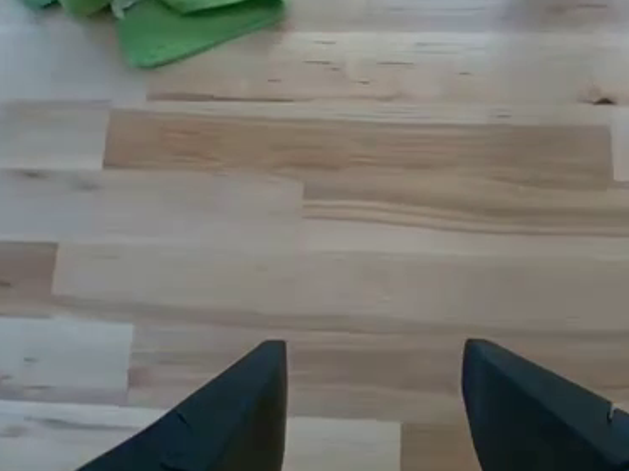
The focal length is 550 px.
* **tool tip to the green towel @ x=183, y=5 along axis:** 259 mm
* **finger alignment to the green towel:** 99 mm left; 88 mm up
